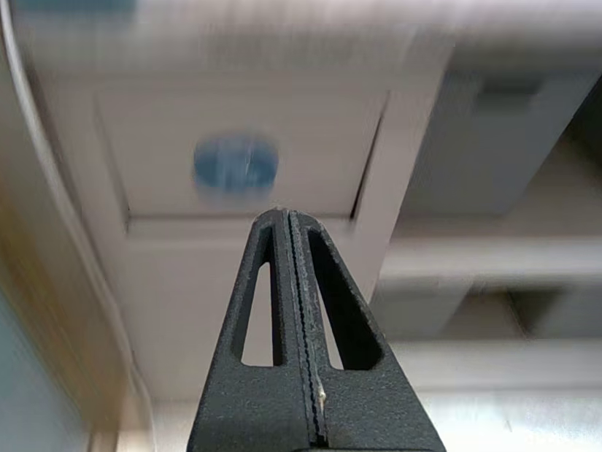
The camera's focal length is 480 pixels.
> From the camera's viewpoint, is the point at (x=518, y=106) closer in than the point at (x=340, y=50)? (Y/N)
N
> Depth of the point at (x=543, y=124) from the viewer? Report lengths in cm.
Close to 68.1 centimeters.
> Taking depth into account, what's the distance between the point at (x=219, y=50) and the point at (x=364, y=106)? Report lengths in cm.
Somewhere around 16.4 centimeters.
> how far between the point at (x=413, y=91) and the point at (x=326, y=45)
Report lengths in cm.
Estimated: 10.9 centimeters.
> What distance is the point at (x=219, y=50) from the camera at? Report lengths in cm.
Depth: 44.8 centimeters.
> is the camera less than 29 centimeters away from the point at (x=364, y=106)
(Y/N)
N
